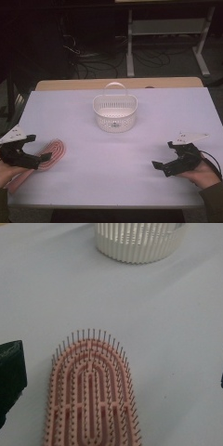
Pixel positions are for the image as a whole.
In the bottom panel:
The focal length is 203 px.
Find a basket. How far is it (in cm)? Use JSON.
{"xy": [138, 242], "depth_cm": 26.3}
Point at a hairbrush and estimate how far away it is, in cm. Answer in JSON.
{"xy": [92, 395], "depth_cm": 17.5}
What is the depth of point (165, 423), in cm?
17.3
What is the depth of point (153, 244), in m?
0.268
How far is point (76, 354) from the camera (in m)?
0.191
